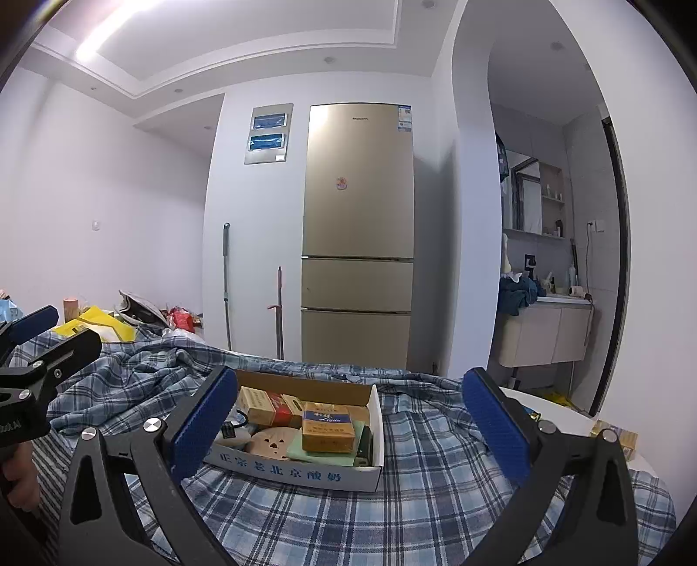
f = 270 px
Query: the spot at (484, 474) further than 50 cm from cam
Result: No
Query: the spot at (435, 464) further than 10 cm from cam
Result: Yes
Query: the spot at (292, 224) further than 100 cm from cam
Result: Yes
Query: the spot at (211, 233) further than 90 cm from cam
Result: Yes
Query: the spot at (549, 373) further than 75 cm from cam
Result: Yes
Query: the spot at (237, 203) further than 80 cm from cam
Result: Yes
